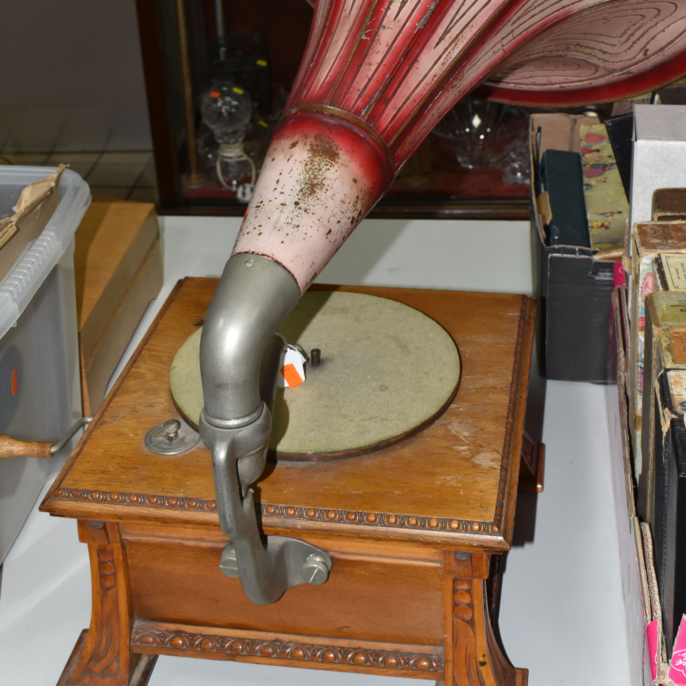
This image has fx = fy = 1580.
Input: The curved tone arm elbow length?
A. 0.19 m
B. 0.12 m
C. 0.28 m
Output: C. 0.28 m
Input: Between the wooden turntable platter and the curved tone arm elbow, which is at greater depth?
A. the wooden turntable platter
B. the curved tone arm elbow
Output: A. the wooden turntable platter
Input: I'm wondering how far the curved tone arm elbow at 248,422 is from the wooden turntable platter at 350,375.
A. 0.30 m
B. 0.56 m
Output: A. 0.30 m
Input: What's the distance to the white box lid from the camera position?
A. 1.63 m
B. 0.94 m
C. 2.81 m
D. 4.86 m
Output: A. 1.63 m
